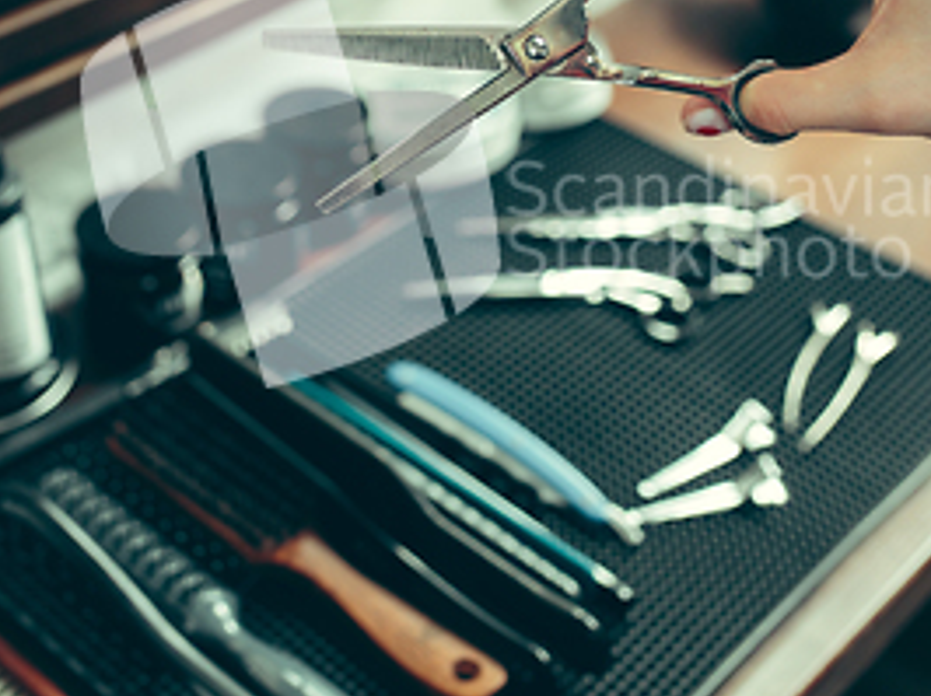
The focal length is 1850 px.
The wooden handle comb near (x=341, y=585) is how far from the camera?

26.7in

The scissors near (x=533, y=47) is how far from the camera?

25.2in

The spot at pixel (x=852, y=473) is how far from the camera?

29.7in

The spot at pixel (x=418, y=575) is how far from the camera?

26.4in

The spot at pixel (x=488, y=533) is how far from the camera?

26.7in

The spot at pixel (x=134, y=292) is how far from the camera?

30.9in

